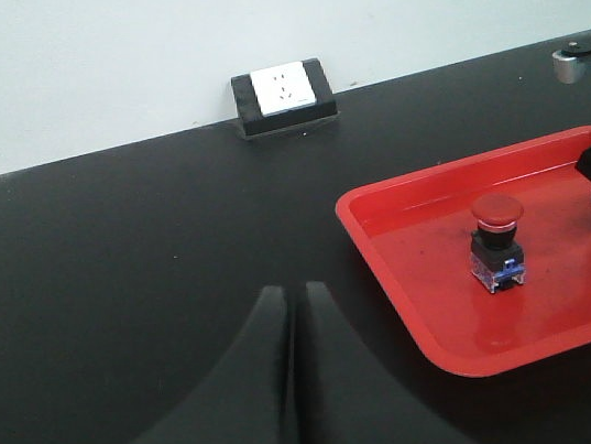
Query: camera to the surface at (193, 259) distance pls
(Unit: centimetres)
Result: 57.7 centimetres.
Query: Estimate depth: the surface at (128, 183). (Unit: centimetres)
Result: Roughly 75.5 centimetres from the viewpoint.
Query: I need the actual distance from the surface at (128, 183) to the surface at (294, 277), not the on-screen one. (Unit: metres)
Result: Best guess: 0.344 metres.
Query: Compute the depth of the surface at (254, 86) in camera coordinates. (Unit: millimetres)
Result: The depth is 830 millimetres.
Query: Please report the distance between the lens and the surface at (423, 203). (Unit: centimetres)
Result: About 58.1 centimetres from the camera.
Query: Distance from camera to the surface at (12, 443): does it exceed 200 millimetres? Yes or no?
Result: yes
